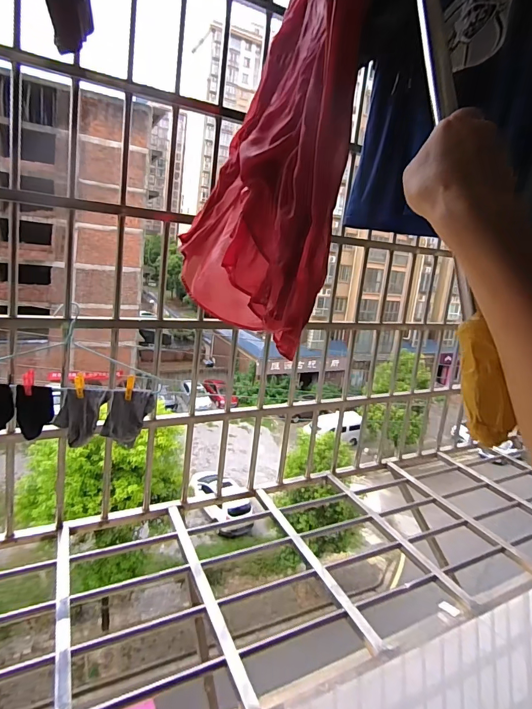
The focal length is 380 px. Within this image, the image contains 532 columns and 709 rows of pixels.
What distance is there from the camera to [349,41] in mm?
483

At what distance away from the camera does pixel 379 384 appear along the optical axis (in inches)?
53.46

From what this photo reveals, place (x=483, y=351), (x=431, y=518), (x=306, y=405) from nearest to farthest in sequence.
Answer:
(x=483, y=351) < (x=306, y=405) < (x=431, y=518)

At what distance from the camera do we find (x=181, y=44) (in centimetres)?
77.6

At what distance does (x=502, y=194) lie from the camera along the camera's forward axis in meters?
0.230

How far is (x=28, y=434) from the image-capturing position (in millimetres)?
812

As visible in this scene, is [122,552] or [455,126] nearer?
[455,126]

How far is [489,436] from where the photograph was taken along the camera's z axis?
25.1 cm

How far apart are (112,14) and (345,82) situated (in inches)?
23.12

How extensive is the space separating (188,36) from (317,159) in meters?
0.574

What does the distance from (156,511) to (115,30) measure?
1165 millimetres

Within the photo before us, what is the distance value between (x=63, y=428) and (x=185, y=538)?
0.414 m

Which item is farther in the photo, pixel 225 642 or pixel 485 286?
pixel 225 642

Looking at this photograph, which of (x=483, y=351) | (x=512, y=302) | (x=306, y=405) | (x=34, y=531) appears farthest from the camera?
(x=306, y=405)

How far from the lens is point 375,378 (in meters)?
1.361

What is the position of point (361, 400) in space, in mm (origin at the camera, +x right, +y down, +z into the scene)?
(318, 145, 1348)

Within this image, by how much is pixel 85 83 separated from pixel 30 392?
678 mm

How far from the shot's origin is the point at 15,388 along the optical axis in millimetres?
804

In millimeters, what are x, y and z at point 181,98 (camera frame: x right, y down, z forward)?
(-204, -611, 819)

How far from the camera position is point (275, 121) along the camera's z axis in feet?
1.997

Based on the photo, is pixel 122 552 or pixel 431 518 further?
pixel 431 518

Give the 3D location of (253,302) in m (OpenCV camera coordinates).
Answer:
(-0.024, -0.092, 0.632)

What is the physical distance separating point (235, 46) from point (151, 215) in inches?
18.27
